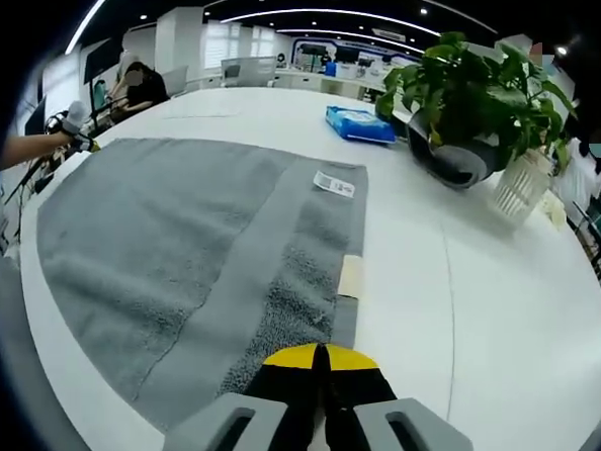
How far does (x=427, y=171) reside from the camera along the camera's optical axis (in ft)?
1.051

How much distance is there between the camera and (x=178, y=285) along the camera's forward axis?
5.24 inches

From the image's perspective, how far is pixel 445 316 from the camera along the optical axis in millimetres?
128

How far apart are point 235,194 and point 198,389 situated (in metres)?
0.183

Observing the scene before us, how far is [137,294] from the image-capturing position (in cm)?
12.0

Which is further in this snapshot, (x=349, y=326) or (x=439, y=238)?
(x=439, y=238)

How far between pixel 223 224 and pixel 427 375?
19.9 cm

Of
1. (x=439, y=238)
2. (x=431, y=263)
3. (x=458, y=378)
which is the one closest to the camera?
(x=458, y=378)

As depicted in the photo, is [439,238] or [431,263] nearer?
[431,263]

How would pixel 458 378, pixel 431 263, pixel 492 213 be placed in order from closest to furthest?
pixel 458 378
pixel 431 263
pixel 492 213

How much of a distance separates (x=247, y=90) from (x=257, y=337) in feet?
3.526

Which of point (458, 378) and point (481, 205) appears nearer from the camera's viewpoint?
point (458, 378)

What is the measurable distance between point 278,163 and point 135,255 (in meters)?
0.202

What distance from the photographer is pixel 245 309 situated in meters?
0.126

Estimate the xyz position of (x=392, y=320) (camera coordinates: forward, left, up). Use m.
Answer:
(0.128, -0.063, -0.065)

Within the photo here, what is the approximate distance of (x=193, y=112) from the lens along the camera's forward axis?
1.753 feet

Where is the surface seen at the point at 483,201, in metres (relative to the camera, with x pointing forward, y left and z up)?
(0.282, -0.326, 0.054)

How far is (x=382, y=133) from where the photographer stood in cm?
36.3

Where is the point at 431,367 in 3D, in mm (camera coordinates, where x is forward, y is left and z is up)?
(99, -87, -93)

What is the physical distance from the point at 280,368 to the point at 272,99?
775 mm

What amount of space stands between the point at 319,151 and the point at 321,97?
0.611 metres

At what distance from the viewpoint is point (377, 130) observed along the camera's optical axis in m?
0.361

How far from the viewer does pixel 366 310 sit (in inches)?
5.22
